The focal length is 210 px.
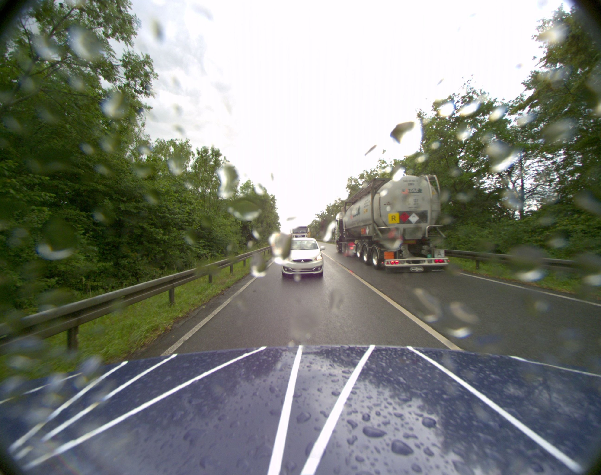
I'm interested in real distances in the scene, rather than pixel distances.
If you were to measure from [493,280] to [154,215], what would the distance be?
13.3 metres

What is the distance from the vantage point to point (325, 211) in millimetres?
74311

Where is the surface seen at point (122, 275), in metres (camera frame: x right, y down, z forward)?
(-6.33, 1.25, 7.47)

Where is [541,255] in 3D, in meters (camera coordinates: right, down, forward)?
(9.11, 0.60, 8.00)

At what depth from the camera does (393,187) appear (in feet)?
24.4

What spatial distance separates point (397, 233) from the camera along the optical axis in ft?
25.0

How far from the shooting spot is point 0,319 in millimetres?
3928

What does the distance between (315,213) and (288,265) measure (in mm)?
69504

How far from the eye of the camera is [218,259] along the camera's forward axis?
48.8 feet

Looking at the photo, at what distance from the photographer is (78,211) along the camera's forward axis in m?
7.62

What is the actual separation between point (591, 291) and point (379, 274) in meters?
5.36

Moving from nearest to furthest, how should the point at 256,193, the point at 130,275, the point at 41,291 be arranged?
the point at 41,291, the point at 130,275, the point at 256,193

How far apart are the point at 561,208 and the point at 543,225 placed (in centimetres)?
321

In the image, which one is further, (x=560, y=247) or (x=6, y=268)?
(x=560, y=247)

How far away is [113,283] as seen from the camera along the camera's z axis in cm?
736

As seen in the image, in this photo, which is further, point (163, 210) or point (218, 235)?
point (218, 235)

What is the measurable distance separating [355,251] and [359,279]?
5238 mm

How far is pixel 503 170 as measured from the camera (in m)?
15.5

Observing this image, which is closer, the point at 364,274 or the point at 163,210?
the point at 364,274

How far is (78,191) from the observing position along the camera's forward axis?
6653 millimetres

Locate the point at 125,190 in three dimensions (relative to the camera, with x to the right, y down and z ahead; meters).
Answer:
(-6.44, -1.79, 7.71)

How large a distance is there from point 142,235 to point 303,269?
22.4 feet

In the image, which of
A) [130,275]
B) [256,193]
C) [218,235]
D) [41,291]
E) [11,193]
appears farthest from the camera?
[256,193]
